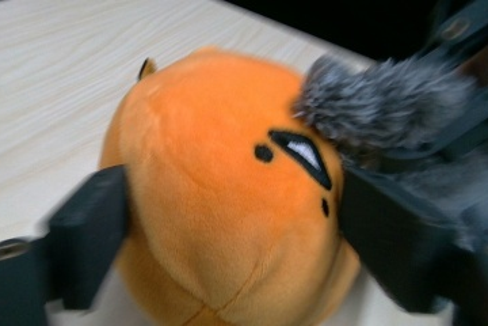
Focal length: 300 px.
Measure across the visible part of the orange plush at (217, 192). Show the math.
Actual span: about 6.5 cm
Endpoints: (130, 206), (342, 174)
Span in pixels = sqrt((342 - 130)^2 + (206 - 174)^2) = 214 px
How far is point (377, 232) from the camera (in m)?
0.075
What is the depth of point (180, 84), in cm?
9.6
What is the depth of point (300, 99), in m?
0.107
